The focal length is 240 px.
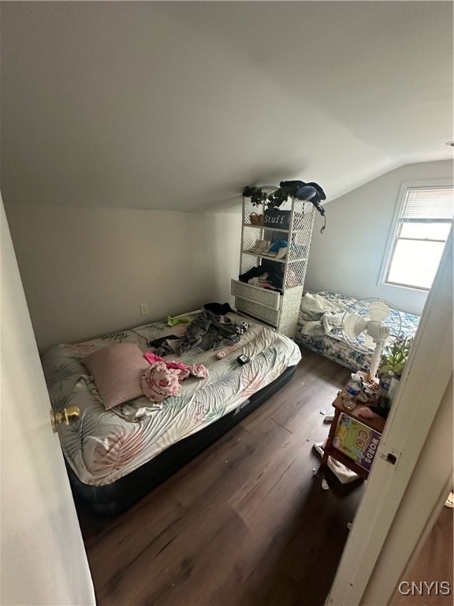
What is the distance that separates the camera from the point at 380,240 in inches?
133

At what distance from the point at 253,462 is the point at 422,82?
7.71 feet

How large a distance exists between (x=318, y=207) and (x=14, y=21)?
2.15 metres

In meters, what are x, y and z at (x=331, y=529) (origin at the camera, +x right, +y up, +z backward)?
(0.55, -1.20, -1.29)

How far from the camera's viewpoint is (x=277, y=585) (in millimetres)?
1088

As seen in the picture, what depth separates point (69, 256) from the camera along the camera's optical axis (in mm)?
2023

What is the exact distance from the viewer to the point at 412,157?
2.72m

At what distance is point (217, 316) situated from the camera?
2.61 m

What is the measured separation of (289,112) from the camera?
4.62ft

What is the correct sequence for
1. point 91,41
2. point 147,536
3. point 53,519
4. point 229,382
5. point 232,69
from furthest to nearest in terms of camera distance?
point 229,382, point 147,536, point 232,69, point 91,41, point 53,519

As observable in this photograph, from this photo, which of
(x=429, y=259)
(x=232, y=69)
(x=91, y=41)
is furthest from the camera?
(x=429, y=259)

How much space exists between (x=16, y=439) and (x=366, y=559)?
3.52ft

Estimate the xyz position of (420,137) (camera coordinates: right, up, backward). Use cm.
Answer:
(163, 139, -204)

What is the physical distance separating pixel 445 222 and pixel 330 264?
55.8 inches

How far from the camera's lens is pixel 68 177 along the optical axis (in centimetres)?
154

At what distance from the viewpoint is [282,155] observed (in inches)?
75.5

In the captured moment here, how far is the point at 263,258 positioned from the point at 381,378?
5.97ft

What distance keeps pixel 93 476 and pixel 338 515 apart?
132 centimetres

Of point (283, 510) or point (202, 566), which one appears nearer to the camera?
point (202, 566)

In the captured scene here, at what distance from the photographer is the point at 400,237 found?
10.7 feet

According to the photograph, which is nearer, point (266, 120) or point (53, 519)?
point (53, 519)

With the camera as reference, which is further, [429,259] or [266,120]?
[429,259]

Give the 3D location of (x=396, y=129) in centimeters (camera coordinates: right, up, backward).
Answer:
(129, 132, -184)
